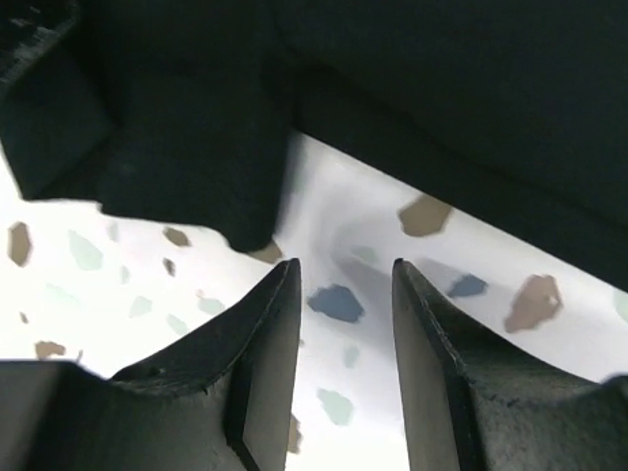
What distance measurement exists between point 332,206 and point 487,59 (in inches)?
2.47

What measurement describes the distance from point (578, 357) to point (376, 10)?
0.108 m

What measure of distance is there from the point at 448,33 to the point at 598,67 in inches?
1.40

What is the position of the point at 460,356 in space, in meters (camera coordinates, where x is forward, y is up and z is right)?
(0.082, -0.019, 0.023)

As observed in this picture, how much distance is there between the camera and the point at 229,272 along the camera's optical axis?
7.26 inches

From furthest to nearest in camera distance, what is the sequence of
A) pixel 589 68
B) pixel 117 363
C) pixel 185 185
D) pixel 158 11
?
pixel 117 363
pixel 185 185
pixel 158 11
pixel 589 68

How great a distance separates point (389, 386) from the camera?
173 millimetres

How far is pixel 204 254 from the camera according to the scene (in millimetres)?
187

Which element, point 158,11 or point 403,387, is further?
point 158,11

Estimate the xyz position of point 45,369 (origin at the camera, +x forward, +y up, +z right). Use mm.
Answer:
(36, -9, -17)

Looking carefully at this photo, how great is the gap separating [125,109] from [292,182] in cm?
5.6

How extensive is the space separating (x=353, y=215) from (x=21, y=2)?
0.099 metres

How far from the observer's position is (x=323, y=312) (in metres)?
0.175

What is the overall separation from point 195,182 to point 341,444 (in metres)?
0.102

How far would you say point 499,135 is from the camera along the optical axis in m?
0.127

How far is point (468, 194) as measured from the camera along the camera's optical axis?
0.462 ft

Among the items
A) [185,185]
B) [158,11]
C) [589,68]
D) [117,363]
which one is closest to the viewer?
[589,68]

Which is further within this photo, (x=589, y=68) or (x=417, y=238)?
(x=417, y=238)

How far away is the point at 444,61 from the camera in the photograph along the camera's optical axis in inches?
4.85

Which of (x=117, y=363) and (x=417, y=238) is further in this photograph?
(x=117, y=363)

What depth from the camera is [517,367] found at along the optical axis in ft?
0.248

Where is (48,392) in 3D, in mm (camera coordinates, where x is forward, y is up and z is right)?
(35, -10, -17)

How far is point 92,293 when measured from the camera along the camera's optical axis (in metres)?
0.214
